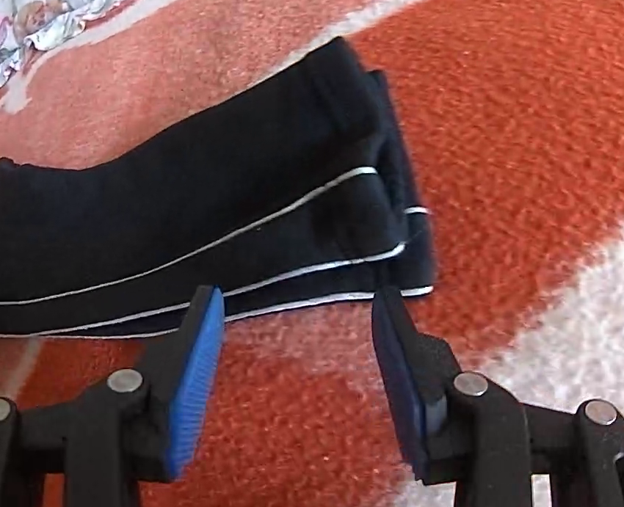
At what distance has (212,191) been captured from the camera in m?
0.21

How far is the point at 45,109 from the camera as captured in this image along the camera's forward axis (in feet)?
1.18

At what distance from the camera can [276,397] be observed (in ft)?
0.54

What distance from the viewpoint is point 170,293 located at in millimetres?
195

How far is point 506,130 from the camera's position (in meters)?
0.16

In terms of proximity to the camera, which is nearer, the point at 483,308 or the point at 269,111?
the point at 483,308

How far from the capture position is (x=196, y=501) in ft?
0.52

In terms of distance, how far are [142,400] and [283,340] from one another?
97mm

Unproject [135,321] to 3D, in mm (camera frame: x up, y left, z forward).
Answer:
(-35, 85, 207)

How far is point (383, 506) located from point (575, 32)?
20.7cm

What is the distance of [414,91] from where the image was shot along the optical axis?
0.19 m

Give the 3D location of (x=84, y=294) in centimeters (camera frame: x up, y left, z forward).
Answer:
(-2.7, 12.6, 23.1)

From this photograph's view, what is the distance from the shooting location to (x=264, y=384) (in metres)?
0.17

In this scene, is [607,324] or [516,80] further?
[516,80]

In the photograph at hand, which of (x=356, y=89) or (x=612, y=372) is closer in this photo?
(x=612, y=372)

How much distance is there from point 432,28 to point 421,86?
43 mm

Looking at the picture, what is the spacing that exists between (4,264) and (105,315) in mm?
122

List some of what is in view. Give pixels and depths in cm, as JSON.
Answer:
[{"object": "fuzzy orange-and-white blanket", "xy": [558, 108], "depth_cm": 15.3}]
